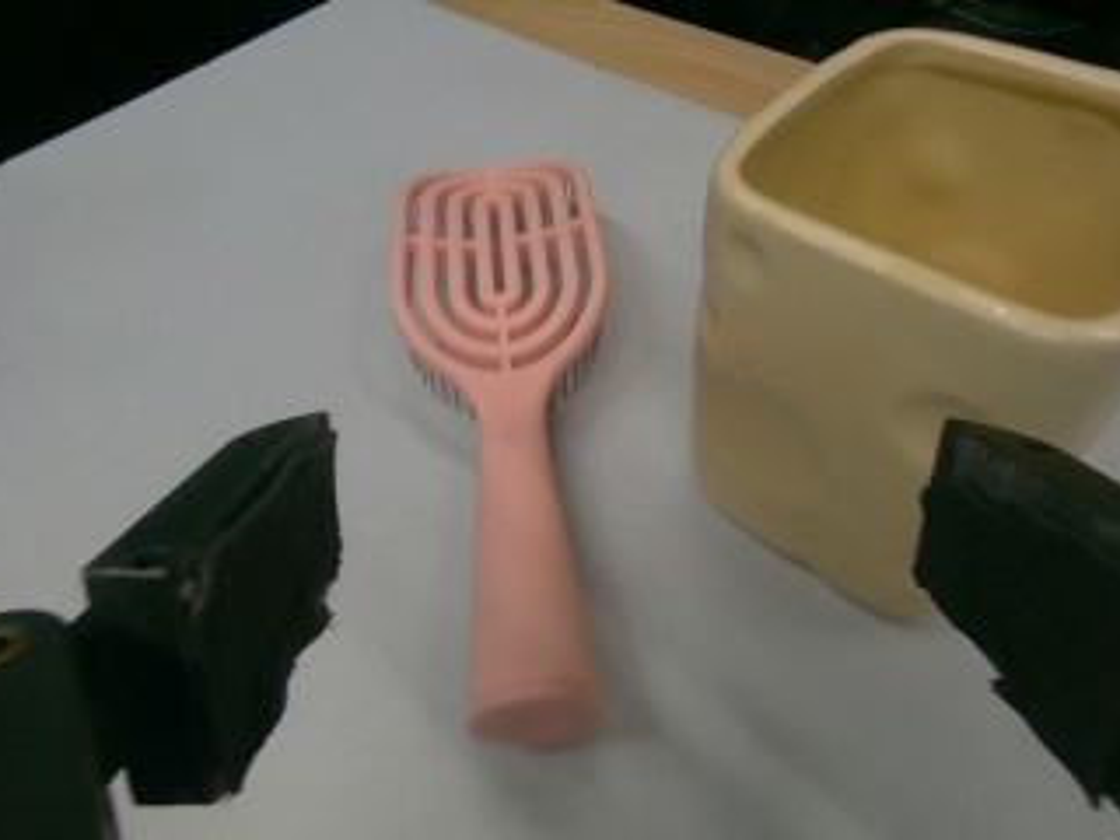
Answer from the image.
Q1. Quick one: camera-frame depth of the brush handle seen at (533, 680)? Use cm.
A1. 16.5 cm

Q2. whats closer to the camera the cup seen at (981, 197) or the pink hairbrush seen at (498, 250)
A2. the cup

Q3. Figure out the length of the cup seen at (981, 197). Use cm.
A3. 13.0 cm

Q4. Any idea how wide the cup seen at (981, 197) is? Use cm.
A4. 8.4 cm

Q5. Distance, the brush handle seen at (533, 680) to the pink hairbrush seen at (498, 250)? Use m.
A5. 0.155 m

